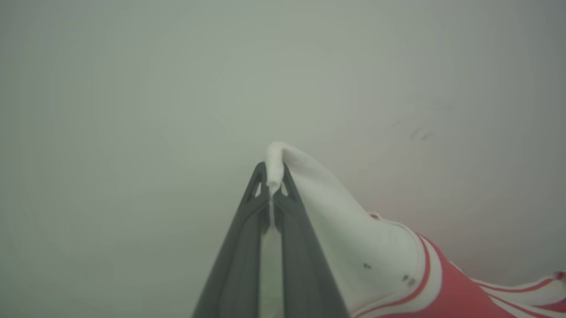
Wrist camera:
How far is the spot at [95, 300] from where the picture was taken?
28.3 cm
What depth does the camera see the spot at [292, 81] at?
18.8 cm
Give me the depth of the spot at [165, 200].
22.6 cm
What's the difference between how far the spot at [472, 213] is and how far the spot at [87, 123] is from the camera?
4.2 cm
